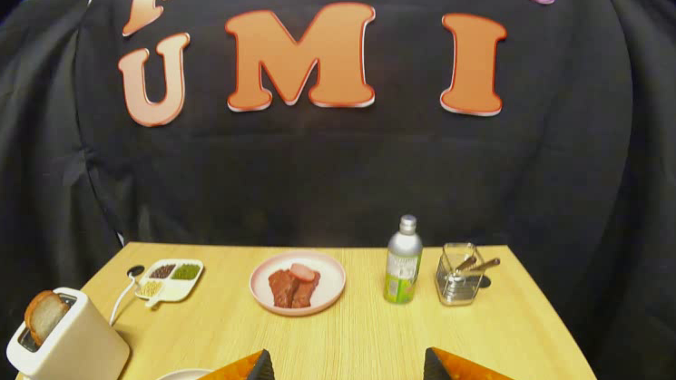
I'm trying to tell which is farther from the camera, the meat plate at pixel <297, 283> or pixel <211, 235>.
pixel <211, 235>
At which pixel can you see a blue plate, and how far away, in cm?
blue plate not visible
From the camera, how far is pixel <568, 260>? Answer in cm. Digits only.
72
